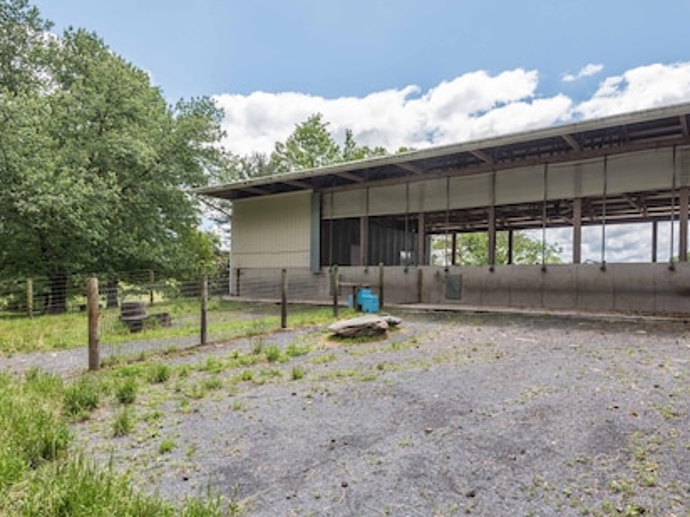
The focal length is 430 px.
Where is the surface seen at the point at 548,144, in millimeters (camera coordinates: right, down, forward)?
(5429, -2986, 11303)

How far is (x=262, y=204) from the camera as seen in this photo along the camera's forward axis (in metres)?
17.4

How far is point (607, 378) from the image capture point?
15.1ft

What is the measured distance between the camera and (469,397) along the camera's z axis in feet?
14.1

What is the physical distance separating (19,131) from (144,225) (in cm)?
468

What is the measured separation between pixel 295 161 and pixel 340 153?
323 centimetres

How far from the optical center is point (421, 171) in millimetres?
13727

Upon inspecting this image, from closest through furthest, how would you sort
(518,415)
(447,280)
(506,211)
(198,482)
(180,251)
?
(198,482)
(518,415)
(447,280)
(506,211)
(180,251)

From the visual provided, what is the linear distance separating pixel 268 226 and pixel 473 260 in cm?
1859

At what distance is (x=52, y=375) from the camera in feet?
16.9

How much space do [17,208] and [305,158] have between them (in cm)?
1874

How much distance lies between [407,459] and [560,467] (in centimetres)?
104

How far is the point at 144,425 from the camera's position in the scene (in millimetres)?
3934

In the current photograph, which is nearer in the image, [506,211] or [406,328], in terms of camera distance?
[406,328]

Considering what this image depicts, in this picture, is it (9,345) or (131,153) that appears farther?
(131,153)

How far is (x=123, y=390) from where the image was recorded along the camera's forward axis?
469cm

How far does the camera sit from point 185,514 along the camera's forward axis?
7.25ft

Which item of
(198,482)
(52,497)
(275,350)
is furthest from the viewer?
(275,350)

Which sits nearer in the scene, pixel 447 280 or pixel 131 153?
pixel 447 280

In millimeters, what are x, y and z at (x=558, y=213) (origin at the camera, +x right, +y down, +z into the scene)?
(8019, -1662, 15702)

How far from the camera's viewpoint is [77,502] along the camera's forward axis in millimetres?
2320

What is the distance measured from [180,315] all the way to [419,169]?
824 centimetres

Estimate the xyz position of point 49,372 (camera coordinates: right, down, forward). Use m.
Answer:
(-3.59, 1.42, 5.53)
